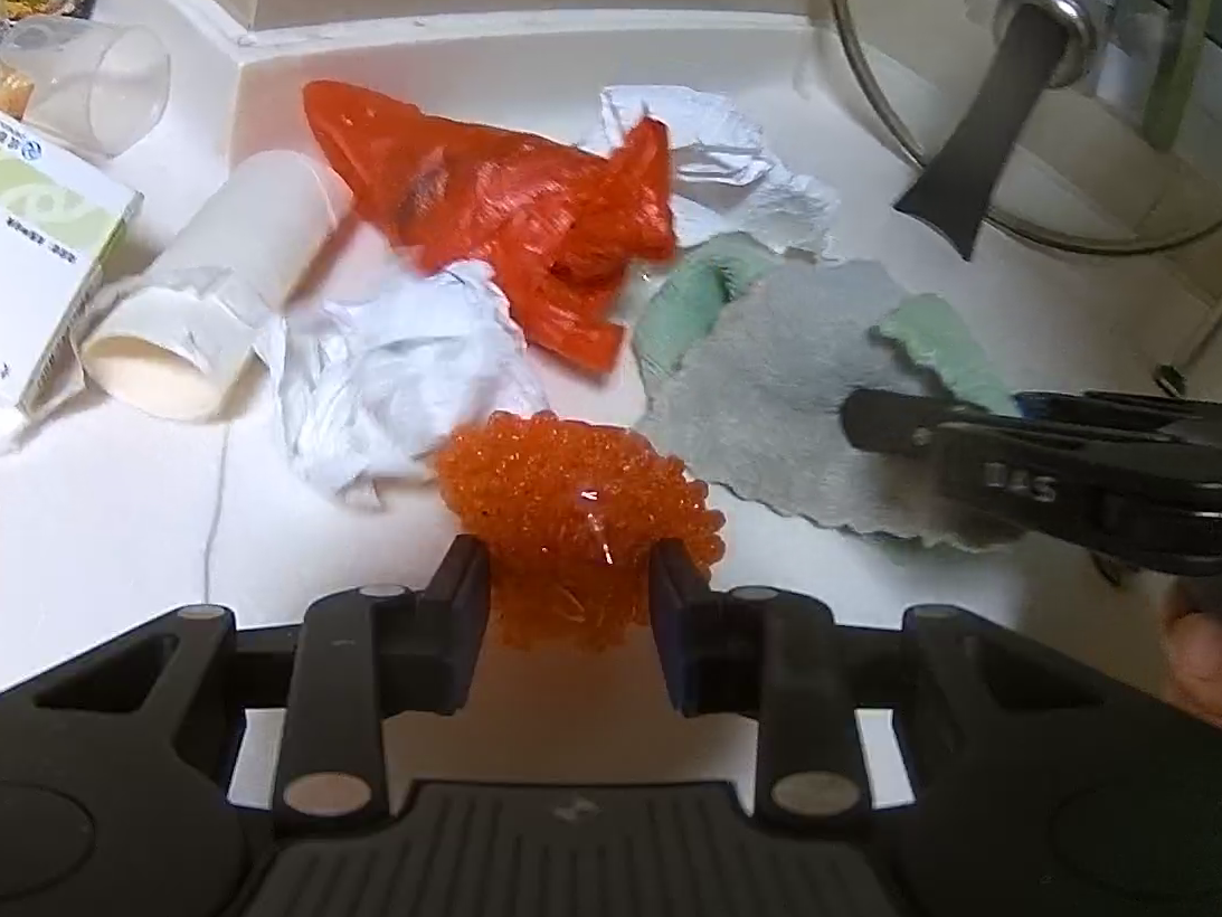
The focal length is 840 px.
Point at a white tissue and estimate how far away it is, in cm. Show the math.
Pixel: (373, 385)
Edge pixels: (279, 431), (521, 337)
Size in the image = √((521 − 279)² + (431 − 337)²) = 260 px
Actual size ≈ 7.3 cm
Depth = focal length × actual size / size in the image = 840 × 7.3 / 260 = 23.6 cm
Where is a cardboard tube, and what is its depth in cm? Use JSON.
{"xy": [169, 349], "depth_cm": 20.7}
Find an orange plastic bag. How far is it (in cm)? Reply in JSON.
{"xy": [560, 218], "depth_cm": 25.3}
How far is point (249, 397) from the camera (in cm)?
23.3
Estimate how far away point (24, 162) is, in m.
0.196
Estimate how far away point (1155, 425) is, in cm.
20.7
